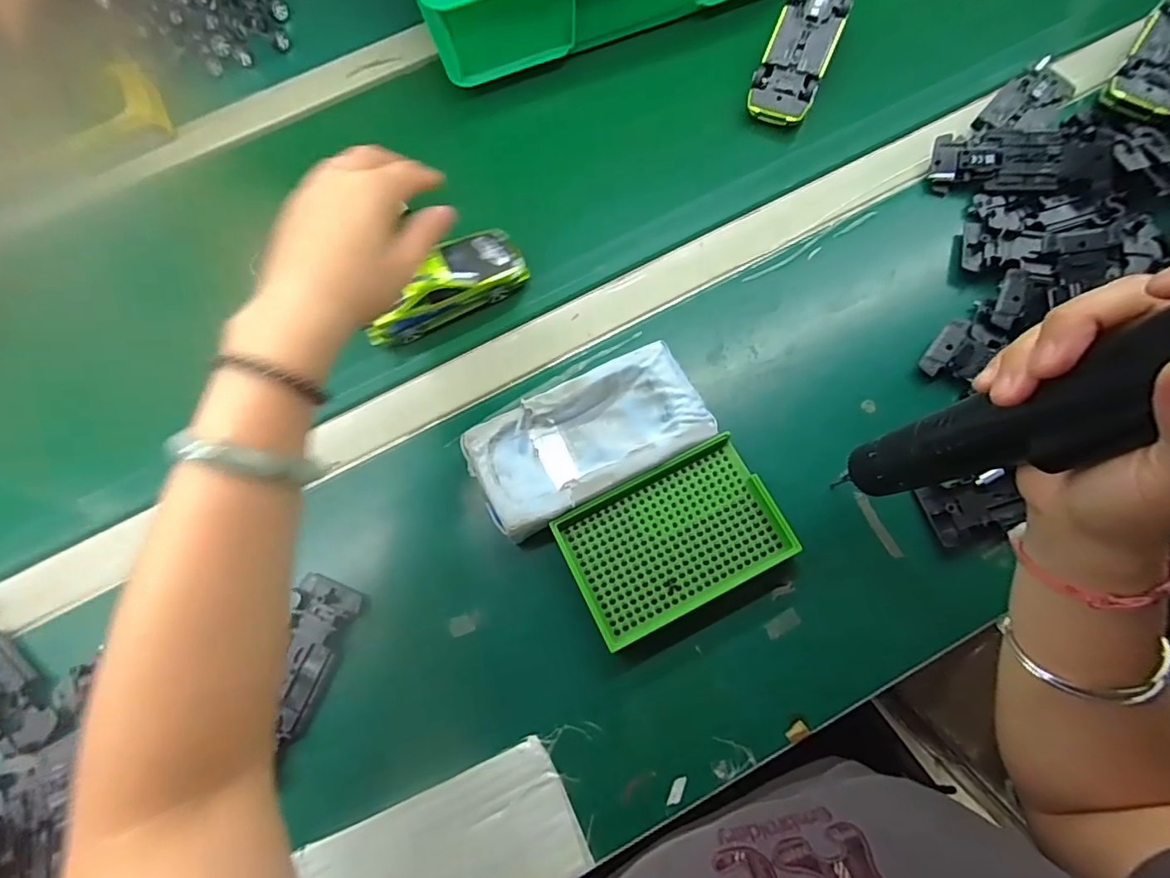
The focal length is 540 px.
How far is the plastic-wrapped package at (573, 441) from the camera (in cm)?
38.0
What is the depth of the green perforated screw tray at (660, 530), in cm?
36.1
